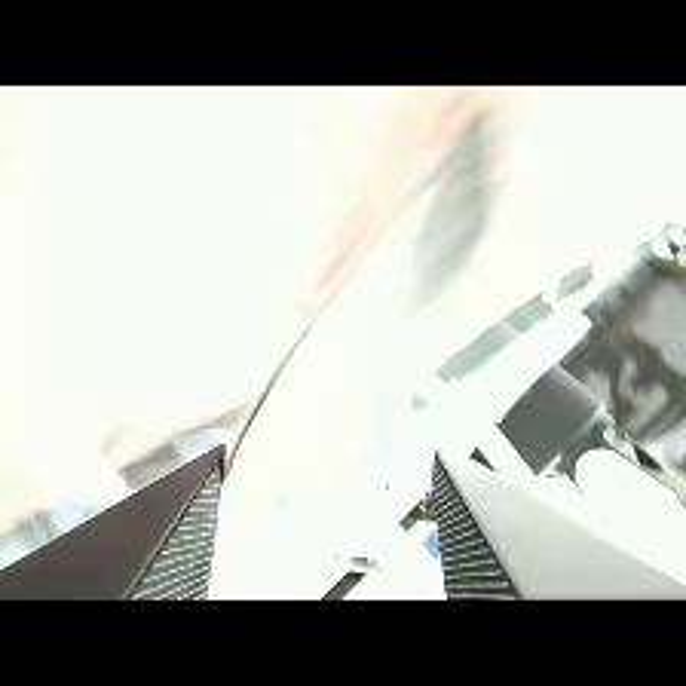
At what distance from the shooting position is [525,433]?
752 mm
